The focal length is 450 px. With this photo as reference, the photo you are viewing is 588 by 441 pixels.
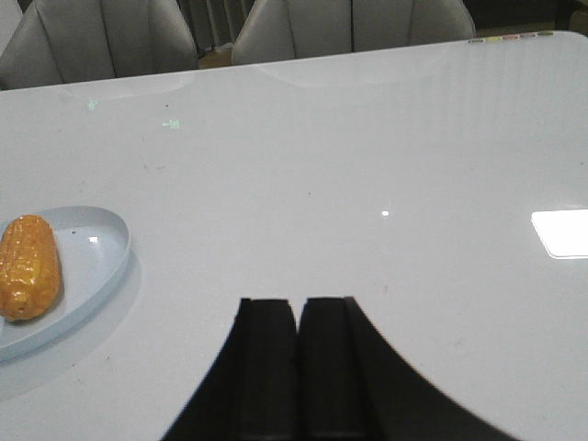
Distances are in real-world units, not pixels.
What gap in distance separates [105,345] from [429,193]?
0.978 feet

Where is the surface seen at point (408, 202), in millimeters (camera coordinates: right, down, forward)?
(107, -7, 413)

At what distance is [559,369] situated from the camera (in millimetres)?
257

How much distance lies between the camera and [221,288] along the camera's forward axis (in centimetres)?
35.0

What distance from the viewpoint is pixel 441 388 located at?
0.845ft

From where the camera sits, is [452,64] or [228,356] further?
[452,64]

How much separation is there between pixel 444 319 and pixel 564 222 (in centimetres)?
14.5

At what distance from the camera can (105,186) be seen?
517 mm

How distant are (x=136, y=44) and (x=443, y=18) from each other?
71.8cm

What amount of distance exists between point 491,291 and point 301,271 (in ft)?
0.447

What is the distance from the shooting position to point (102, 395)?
28.5 cm

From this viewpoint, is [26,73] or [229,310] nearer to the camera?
[229,310]

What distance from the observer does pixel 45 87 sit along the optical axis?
889 mm

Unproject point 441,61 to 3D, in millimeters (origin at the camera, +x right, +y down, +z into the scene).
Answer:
(238, -236, 722)

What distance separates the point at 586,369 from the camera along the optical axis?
25.5cm

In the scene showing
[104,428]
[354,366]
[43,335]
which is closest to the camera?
[354,366]

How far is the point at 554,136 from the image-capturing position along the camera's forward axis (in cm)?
47.6

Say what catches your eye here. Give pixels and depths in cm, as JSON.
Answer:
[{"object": "plate", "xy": [102, 249], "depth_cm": 41.6}, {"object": "corn", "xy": [30, 266], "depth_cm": 34.7}]
